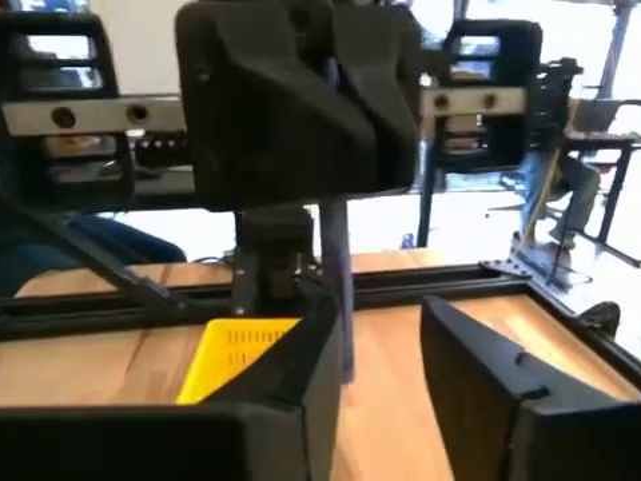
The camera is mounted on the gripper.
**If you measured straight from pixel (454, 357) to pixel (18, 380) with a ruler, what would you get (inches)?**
The distance is about 21 in.

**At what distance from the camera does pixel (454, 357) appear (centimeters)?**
Its depth is about 8 cm.

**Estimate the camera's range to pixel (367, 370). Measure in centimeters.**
I'd estimate 48 cm.

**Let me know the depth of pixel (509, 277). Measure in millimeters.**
650 mm, roughly.

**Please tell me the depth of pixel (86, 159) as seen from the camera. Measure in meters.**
Maybe 0.15 m.

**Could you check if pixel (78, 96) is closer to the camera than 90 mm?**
No

